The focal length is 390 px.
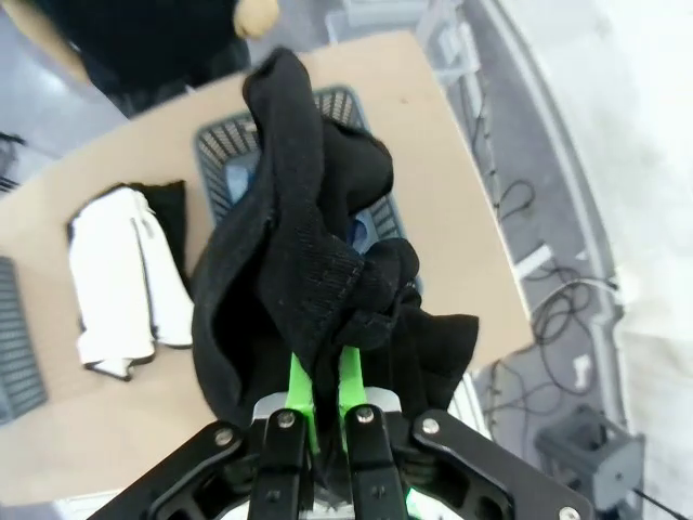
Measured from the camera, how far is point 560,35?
1298 mm

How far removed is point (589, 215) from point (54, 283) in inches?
75.71

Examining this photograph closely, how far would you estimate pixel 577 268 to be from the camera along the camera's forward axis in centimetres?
157.2

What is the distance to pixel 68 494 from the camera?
53.7cm

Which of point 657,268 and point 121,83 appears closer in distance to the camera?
point 121,83

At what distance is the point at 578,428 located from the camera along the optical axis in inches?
58.60

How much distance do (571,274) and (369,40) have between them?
1.424 metres

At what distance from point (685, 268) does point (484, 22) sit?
4.690 ft

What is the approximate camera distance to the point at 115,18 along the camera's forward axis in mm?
456

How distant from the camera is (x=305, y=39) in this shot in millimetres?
1508

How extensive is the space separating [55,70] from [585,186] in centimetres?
260.9

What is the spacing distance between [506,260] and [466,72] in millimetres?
1239

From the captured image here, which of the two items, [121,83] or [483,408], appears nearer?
[121,83]

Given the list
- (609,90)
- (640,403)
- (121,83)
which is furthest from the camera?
(640,403)

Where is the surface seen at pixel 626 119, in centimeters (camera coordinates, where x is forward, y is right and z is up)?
(115.3, 106.3, 56.7)

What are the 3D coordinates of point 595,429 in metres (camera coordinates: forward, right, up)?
(1.433, 1.125, -0.728)

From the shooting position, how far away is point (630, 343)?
144.2 cm

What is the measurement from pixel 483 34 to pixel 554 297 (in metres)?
1.274

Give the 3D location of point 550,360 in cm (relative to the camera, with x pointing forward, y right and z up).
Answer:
(155.4, 90.1, -40.3)

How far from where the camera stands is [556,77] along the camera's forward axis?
1.453 metres

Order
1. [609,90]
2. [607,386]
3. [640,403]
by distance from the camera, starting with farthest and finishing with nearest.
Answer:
1. [607,386]
2. [640,403]
3. [609,90]

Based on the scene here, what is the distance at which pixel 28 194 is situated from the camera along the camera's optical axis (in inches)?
21.74

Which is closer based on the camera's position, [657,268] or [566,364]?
[657,268]
